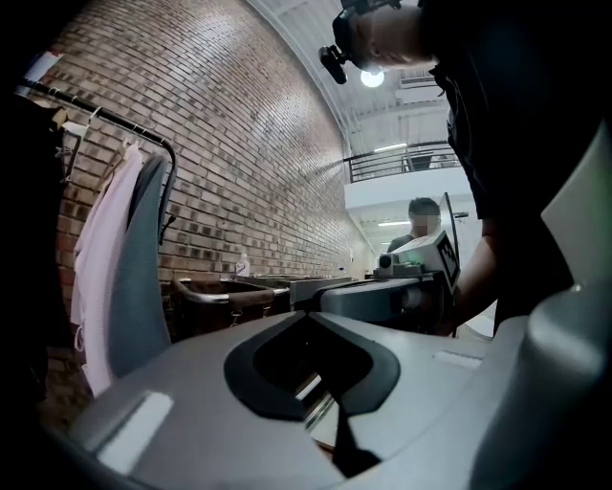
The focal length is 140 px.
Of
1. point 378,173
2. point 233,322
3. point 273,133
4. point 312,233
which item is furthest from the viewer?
point 378,173

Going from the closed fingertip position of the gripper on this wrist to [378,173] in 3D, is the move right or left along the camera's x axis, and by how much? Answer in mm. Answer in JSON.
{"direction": "right", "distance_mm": 1735}

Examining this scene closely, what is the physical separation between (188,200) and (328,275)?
185.0 centimetres

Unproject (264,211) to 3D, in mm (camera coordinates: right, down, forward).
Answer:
(-311, -243, 1047)

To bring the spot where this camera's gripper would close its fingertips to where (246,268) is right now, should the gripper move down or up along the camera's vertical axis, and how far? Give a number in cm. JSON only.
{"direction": "down", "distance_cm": 8.7}

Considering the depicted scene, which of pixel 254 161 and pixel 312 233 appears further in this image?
pixel 312 233

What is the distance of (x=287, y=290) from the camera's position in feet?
1.640

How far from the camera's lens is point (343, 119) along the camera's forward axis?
3.543m

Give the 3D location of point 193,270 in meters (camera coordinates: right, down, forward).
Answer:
(-0.549, 0.133, 0.598)

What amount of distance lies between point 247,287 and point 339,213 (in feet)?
8.053

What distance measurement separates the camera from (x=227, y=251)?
2.522ft

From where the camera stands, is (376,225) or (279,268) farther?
(376,225)

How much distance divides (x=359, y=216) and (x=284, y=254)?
9.638ft

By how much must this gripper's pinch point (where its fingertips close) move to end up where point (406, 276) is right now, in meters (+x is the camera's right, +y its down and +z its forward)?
(0.113, -0.014, 0.041)

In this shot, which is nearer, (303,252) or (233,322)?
(233,322)

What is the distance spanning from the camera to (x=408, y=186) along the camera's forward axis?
244.9 centimetres

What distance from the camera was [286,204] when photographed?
1284mm

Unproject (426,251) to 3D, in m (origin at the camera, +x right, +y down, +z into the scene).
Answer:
(0.137, 0.009, 0.135)

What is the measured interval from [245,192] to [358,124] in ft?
15.633

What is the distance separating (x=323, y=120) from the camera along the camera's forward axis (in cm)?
248.1

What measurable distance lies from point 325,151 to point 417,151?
88.60 inches

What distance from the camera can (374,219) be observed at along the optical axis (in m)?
3.771

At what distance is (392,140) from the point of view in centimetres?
367.4

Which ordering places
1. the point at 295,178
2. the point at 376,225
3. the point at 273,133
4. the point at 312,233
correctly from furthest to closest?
the point at 376,225
the point at 312,233
the point at 295,178
the point at 273,133

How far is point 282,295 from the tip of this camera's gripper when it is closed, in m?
0.409

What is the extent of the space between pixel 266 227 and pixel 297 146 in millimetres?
1139

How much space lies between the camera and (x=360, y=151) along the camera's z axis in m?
4.169
